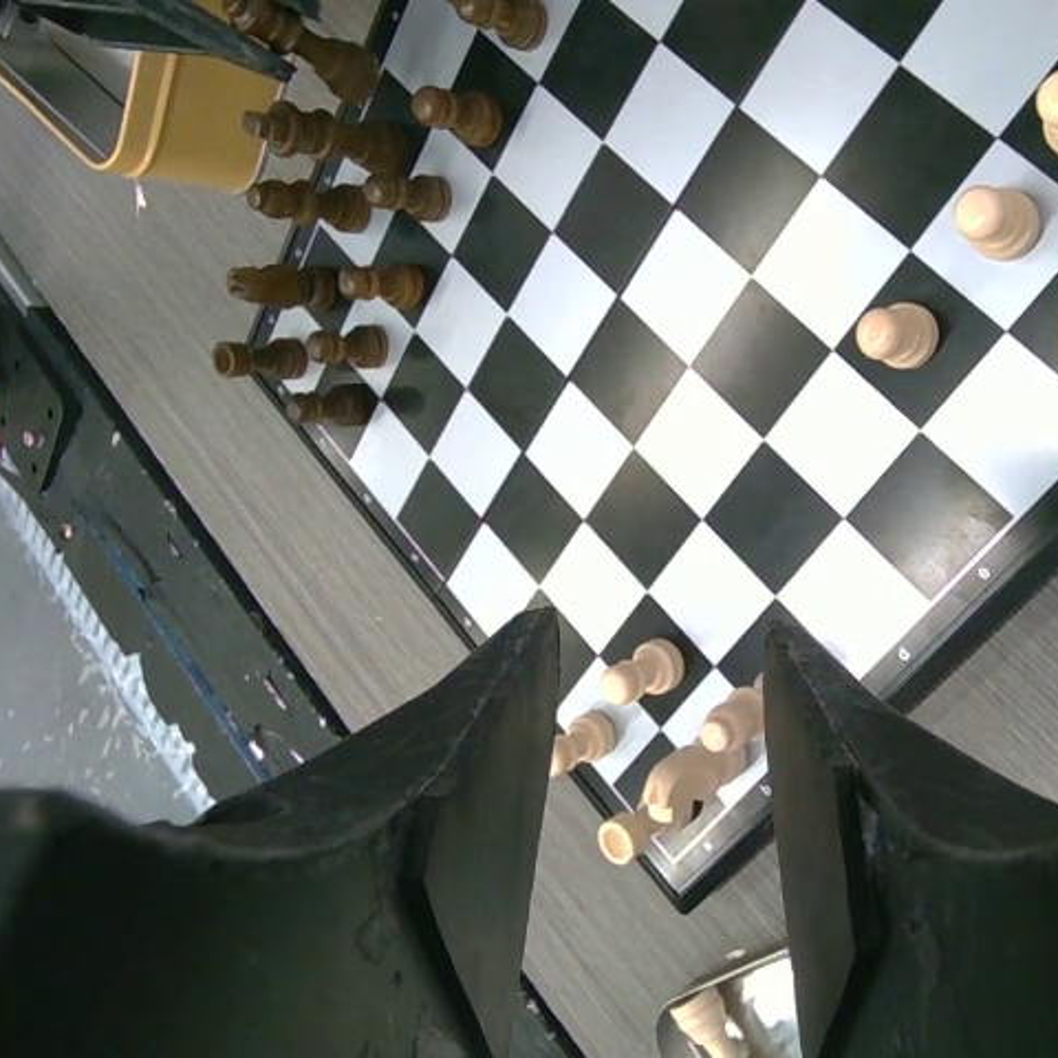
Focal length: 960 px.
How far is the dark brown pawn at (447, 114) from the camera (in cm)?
29.5
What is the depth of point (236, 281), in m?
0.331
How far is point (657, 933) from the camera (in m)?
0.341
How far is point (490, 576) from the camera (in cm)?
33.6
